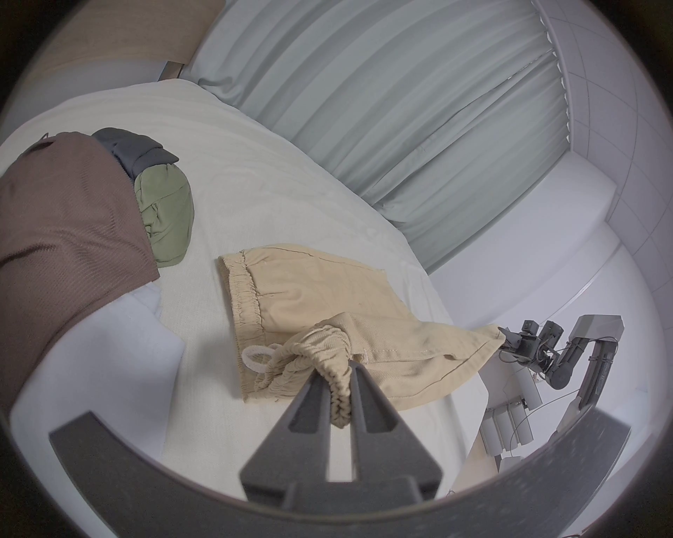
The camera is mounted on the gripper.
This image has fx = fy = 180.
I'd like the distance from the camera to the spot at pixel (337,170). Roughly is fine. approximately 1.10 m
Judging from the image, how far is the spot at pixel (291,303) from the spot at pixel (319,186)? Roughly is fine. approximately 0.63 m
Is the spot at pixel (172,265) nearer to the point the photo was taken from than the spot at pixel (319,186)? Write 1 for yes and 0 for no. 1
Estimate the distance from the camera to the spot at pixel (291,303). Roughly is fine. approximately 0.21 m
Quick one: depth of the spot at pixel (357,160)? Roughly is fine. approximately 1.09 m
